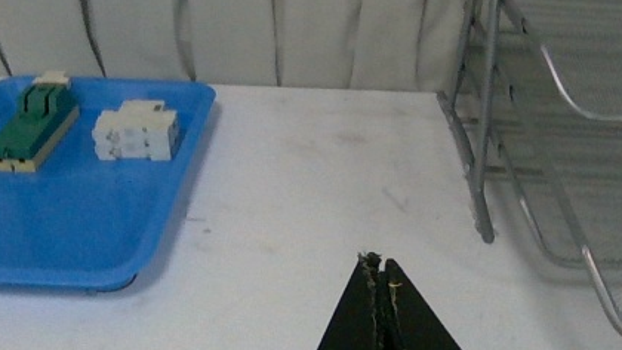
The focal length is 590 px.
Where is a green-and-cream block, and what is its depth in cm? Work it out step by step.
Position in the image: (31, 129)
Opposite edges: (14, 116), (55, 144)
Apparent size = √((55 - 14)² + (144 - 116)²) = 50 px
Real size ≈ 5.1 cm
Distance = focal length · real size / apparent size = 590 · 5.1 / 50 = 60.2 cm
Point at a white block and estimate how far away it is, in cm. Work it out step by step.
Position in the image: (135, 132)
Opposite edges: (92, 130), (178, 130)
Apparent size = 178 - 92 = 86 px
Real size ≈ 8.2 cm
Distance = focal length · real size / apparent size = 590 · 8.2 / 86 = 56.3 cm
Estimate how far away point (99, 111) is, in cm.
67.2
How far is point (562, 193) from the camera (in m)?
0.423
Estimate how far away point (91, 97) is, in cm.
68.0
